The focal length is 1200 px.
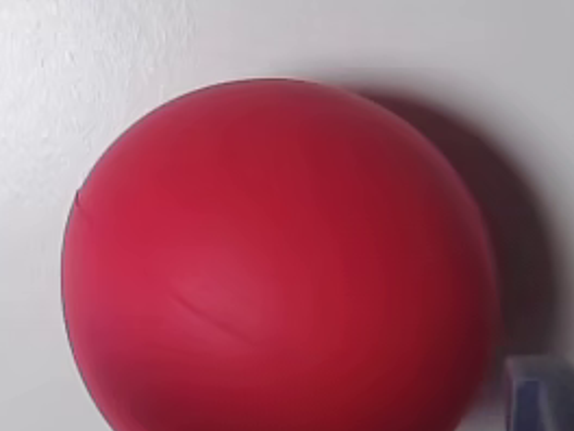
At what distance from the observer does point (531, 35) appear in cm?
20.2

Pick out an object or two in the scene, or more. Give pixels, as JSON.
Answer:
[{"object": "ball", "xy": [279, 286]}]

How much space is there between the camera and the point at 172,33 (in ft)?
0.699

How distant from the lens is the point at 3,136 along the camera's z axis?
22.0cm

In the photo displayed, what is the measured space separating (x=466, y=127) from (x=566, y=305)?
0.036 metres

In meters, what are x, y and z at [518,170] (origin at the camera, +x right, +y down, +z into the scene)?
(0.040, -0.008, 0.205)

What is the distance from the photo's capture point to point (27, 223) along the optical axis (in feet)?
0.724

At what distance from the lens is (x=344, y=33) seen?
0.207m

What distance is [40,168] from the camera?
0.721ft

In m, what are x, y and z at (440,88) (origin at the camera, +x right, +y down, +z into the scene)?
(0.026, -0.022, 0.205)

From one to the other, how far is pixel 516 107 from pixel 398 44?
0.076 ft

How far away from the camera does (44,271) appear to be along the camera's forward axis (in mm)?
221

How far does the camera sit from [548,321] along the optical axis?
206mm
